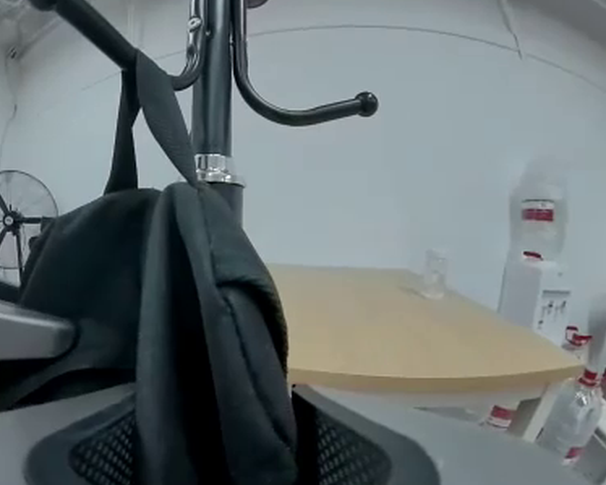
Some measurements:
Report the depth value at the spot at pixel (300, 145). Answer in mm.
Approximately 1252 mm

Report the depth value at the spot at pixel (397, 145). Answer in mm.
Approximately 1247 mm

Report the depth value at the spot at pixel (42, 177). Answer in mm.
Approximately 1234 mm

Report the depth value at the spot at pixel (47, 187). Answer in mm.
Approximately 1241 mm

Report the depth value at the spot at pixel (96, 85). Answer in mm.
Approximately 1222 mm

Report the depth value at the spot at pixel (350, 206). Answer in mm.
Approximately 1260 mm

